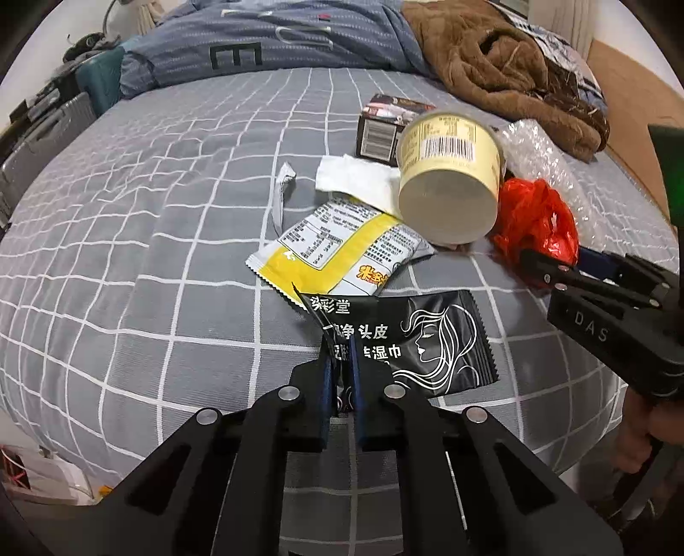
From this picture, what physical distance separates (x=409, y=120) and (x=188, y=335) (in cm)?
23.7

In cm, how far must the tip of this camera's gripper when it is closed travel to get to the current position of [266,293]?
5.1

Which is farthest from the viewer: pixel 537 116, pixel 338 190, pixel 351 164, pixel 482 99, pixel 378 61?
pixel 378 61

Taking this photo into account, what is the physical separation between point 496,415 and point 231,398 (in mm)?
136

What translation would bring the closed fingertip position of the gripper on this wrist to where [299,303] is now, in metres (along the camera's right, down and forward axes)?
(-0.021, -0.023, 0.007)

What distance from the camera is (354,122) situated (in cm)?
29.6

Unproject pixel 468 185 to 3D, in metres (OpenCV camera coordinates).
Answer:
(0.073, -0.054, 0.129)

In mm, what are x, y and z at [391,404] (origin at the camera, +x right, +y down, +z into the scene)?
(15, 37, 71)

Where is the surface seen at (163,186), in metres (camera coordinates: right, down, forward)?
(-0.172, -0.092, 0.202)

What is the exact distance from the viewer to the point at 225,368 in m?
0.116

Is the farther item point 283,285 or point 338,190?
point 338,190

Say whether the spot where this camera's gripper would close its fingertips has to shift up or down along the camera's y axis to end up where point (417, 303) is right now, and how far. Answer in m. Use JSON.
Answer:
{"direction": "up", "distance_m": 0.023}

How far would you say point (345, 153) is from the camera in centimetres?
23.9

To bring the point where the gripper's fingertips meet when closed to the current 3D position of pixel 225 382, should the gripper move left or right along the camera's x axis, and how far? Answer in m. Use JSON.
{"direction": "left", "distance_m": 0.055}

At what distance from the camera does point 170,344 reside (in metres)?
0.117

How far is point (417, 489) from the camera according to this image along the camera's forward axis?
4.1 centimetres

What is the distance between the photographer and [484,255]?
17.4 centimetres

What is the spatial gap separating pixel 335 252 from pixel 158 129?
0.397 m

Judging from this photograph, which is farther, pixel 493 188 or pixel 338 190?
pixel 338 190

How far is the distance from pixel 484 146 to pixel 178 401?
228mm

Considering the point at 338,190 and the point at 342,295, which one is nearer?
the point at 342,295

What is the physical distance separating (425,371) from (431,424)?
0.058 meters

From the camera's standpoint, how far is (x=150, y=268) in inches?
5.65

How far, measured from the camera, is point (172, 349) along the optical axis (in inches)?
4.58

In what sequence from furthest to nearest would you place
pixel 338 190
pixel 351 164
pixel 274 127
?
pixel 274 127 → pixel 351 164 → pixel 338 190

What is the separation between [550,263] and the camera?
0.120 metres

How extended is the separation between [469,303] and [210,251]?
0.532 ft
